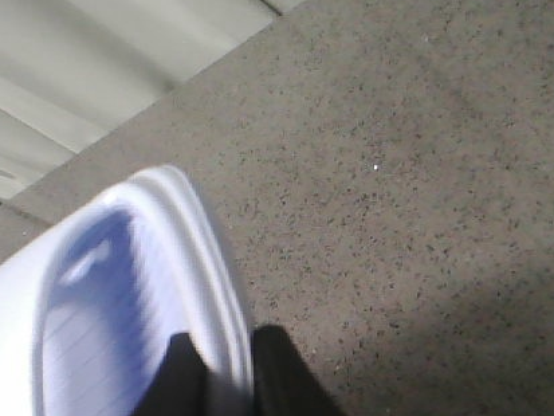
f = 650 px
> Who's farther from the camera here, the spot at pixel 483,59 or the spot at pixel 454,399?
spot at pixel 483,59
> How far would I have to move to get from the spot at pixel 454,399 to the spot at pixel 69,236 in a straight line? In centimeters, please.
24.5
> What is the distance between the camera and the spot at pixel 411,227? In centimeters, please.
40.5
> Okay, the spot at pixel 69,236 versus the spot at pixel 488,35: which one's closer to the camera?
spot at pixel 69,236
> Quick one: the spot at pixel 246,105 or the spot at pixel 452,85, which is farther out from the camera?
spot at pixel 246,105
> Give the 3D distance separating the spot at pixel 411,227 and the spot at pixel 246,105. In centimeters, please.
25.4
